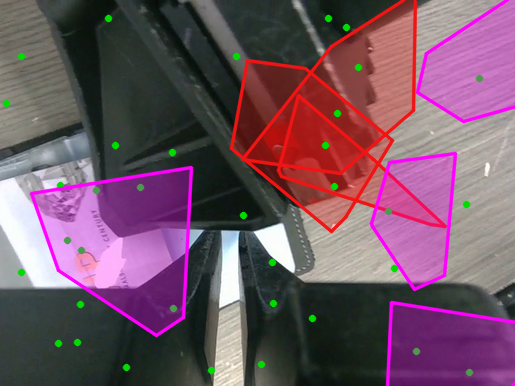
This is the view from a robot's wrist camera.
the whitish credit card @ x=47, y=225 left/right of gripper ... left
